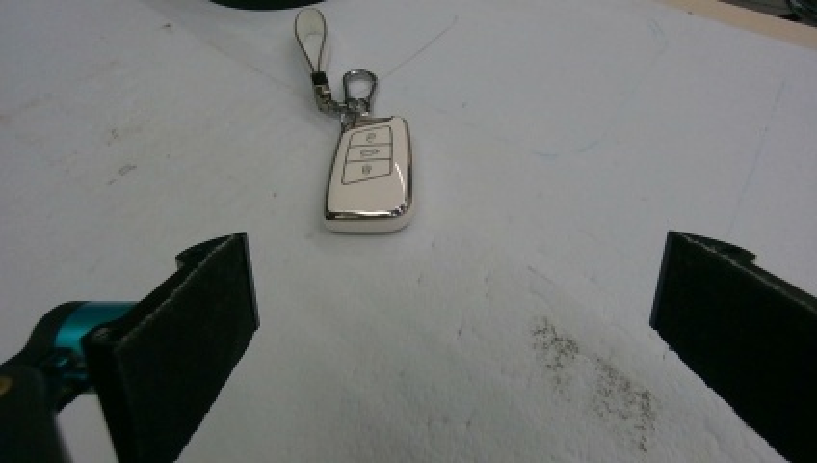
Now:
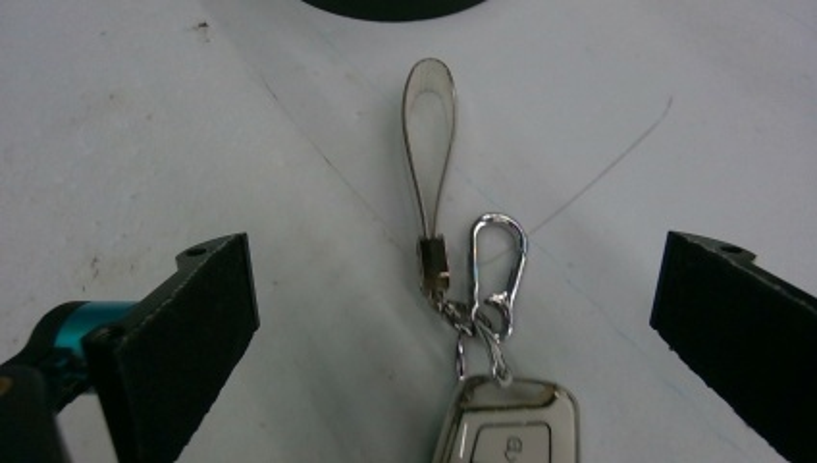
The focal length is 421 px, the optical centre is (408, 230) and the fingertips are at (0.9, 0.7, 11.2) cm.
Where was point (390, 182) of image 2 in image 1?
[293, 69]
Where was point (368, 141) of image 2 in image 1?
[279, 56]
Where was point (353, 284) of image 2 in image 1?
[277, 113]
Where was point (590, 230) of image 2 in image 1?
[415, 73]
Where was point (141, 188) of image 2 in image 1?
[139, 97]
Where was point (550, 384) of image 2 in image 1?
[390, 116]
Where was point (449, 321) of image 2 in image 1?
[333, 110]
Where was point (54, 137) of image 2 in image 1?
[77, 84]
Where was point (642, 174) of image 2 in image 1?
[443, 48]
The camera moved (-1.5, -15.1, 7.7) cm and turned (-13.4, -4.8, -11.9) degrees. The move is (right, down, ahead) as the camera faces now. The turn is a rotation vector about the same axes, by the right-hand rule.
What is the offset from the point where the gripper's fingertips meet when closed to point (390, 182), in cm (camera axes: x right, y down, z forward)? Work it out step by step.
Same point in image 1: (293, 69)
Lens distortion: small
Corrected for the turn = (293, 69) rotated by (13.4, 4.8, 11.9) degrees = (368, -73)
Parallax in y = -73 - 182 = -255 px
Pixels from centre = -73 - 230 = -303 px
Depth = (focal length · move down - pixels from centre · move ahead) / parallax = (421 · (-15.1) - (-303) · 7.7) / (-255) = (-6357.1 - (-2333.1)) / (-255) = -4024 / (-255) = 15.8 cm
Right of the camera = (x - centre x) · depth / focal length = (390 - 408) · 15.8 / 421 = -0.7 cm
Down from the camera = (y - centre y) · depth / focal length = (182 - 230) · 15.8 / 421 = -1.8 cm
Offset = (right, down, depth) - fingertips = (-0.7, -1.8, 15.8) - (0.9, 0.7, 11.2) = (-1.6, -2.5, 4.6) cm
Between the fingers? no
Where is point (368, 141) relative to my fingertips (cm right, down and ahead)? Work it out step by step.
Same point in image 1: (279, 56)
Lens distortion: small
Corrected for the turn = (279, 56) rotated by (13.4, 4.8, 11.9) degrees = (355, -92)
Parallax in y = -92 - 141 = -233 px
Pixels from centre = -92 - 230 = -322 px
Depth = (focal length · move down - pixels from centre · move ahead) / parallax = (421 · (-15.1) - (-322) · 7.7) / (-233) = (-6357.1 - (-2479.4)) / (-233) = -3877.7 / (-233) = 16.6 cm
Right of the camera = (x - centre x) · depth / focal length = (368 - 408) · 16.6 / 421 = -1.6 cm
Down from the camera = (y - centre y) · depth / focal length = (141 - 230) · 16.6 / 421 = -3.5 cm
Offset = (right, down, depth) - fingertips = (-1.6, -3.5, 16.6) - (0.9, 0.7, 11.2) = (-2.5, -4.2, 5.4) cm
Between the fingers? no
